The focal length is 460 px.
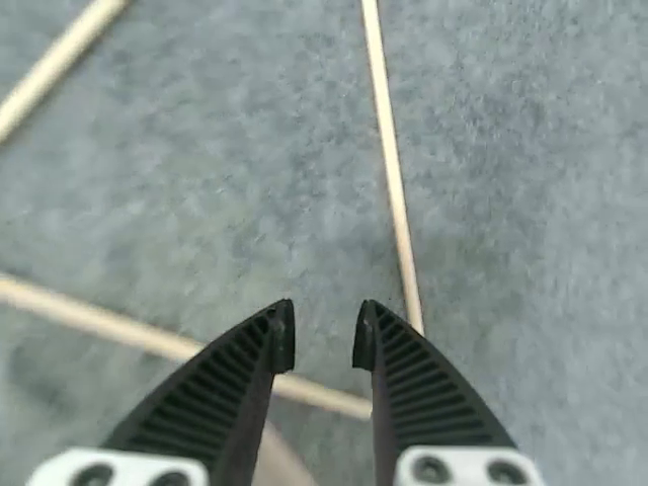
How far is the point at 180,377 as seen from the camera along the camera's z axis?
0.318ft

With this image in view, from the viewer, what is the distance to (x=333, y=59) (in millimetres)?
194

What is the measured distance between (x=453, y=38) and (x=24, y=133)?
0.589 ft

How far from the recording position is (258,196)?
0.20 metres

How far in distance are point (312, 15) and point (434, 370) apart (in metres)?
0.15

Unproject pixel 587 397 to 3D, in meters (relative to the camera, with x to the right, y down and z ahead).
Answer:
(0.157, 0.095, 0.283)

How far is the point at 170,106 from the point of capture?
17.9 cm

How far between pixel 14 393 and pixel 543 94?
273mm

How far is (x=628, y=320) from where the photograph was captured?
280 millimetres

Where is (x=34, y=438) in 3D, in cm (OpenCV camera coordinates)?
(-12.4, 8.1, 19.0)

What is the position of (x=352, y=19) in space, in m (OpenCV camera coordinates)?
(0.008, -0.094, 0.193)

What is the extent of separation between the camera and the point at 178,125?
181mm

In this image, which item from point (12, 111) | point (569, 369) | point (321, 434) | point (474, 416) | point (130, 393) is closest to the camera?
point (474, 416)

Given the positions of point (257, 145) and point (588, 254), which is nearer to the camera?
point (257, 145)

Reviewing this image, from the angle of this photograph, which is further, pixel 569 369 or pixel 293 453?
pixel 569 369

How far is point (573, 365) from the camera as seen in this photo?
0.27m

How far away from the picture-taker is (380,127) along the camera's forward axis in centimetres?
20.6

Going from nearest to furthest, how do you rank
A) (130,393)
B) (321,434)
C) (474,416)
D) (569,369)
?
(474,416)
(130,393)
(321,434)
(569,369)

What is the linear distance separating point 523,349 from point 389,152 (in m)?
0.14

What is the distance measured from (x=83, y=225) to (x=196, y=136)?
56 millimetres

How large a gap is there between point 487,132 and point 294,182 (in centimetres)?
9.9

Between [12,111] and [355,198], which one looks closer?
[12,111]

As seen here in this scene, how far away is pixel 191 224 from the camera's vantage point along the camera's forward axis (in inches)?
7.50
